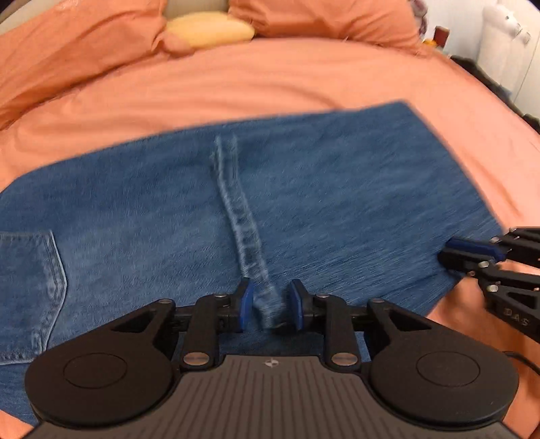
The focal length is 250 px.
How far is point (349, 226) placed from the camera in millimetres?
197

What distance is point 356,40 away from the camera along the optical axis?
0.583m

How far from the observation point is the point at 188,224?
19.8cm

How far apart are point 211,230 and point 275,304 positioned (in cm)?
8.2

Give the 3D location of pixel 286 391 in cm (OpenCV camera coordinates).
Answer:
(0.3, 3.9, 4.9)

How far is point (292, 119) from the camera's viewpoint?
26.4 cm

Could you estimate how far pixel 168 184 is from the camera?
0.216 m

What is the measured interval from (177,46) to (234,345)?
1.985ft

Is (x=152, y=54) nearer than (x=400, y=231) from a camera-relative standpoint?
No

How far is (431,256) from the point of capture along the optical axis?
18.2 cm

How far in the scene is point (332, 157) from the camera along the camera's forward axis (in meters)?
0.238

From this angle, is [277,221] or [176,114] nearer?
[277,221]

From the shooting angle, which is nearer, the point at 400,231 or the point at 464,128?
the point at 400,231

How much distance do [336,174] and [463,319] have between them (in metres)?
0.176

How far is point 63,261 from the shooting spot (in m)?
0.168

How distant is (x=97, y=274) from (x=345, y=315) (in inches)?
7.46

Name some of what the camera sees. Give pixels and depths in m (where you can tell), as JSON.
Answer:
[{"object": "back pocket", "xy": [30, 270]}, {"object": "pale seam strip", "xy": [236, 209], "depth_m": 0.201}, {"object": "orange bed", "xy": [270, 84], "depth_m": 0.339}]

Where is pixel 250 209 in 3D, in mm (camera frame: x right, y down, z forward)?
(-18, -13, 203)
